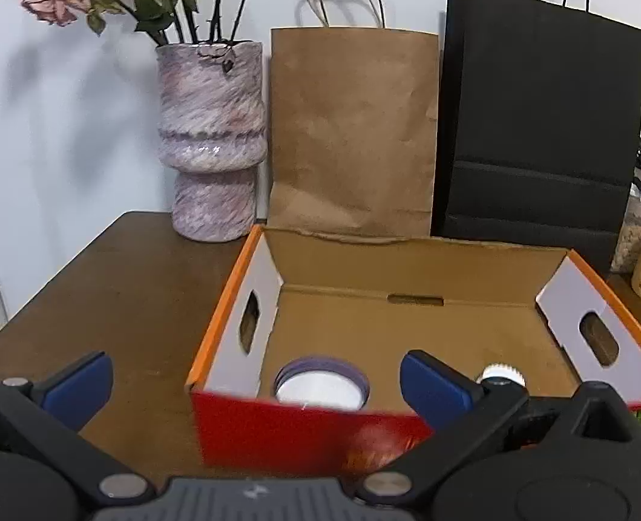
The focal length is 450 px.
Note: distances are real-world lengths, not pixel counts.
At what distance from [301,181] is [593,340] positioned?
0.389 meters

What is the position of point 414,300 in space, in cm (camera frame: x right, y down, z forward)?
(9.7, 4.1, 45.8)

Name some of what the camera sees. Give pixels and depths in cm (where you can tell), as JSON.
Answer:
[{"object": "black paper bag", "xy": [539, 124], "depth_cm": 46.4}, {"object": "white ridged cap", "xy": [503, 373]}, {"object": "brown paper bag", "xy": [351, 130], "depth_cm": 52.4}, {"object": "open cardboard box", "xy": [418, 287], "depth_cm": 45.5}, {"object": "purple-rimmed lid", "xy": [321, 387], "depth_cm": 32.7}]

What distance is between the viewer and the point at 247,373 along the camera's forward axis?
0.315 m

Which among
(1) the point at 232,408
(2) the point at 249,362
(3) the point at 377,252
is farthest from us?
(3) the point at 377,252

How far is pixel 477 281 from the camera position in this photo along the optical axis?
1.469ft

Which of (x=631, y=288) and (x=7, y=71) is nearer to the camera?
(x=631, y=288)

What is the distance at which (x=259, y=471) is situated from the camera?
0.260 metres

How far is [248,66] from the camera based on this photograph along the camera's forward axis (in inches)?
18.46

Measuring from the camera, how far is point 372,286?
45.7cm

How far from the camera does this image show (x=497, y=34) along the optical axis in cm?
42.8

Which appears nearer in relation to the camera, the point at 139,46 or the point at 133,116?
the point at 139,46

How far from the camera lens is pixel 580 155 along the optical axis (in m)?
0.471

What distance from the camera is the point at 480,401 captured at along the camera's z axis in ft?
0.307

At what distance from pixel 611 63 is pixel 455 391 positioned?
51.6cm

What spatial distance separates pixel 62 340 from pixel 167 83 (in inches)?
11.76

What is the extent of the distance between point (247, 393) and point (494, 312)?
0.904 feet

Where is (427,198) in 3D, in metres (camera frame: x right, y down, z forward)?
(0.133, -0.076, 0.546)
